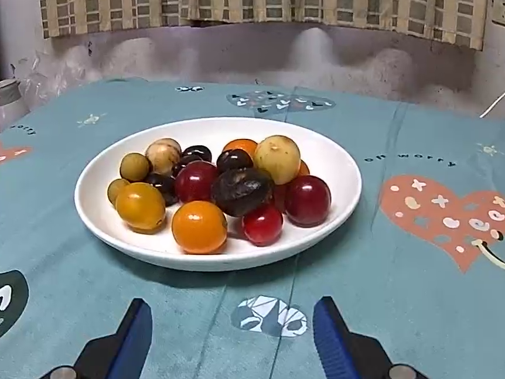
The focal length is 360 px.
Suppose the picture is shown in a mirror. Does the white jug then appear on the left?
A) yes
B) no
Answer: B) no
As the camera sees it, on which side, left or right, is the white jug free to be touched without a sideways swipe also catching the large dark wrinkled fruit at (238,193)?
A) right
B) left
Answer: B) left
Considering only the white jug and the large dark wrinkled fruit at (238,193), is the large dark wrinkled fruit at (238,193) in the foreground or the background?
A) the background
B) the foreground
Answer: B) the foreground
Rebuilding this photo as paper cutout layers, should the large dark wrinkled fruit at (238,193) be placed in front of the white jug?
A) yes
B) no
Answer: A) yes
